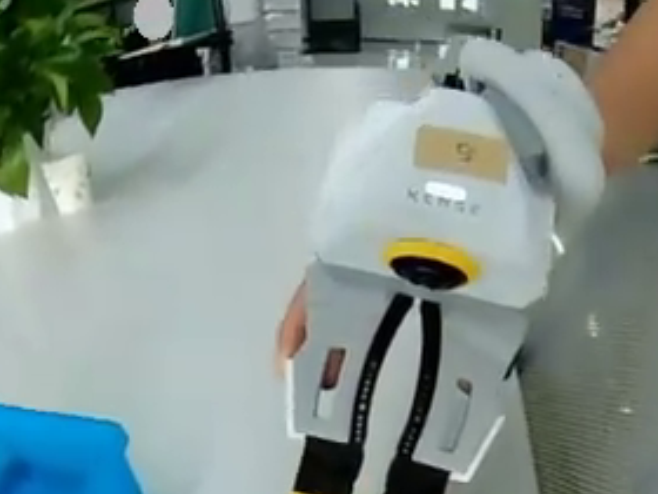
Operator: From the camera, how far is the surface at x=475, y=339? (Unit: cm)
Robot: 17.3 cm.
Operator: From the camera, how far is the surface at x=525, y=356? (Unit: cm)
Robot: 33.4 cm.
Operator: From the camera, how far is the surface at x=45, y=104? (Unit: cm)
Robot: 53.9 cm.
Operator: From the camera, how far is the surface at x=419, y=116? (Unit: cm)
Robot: 13.2 cm.
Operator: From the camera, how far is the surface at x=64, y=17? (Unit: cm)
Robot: 51.4 cm.
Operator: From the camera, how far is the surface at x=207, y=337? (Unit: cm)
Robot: 36.4 cm.
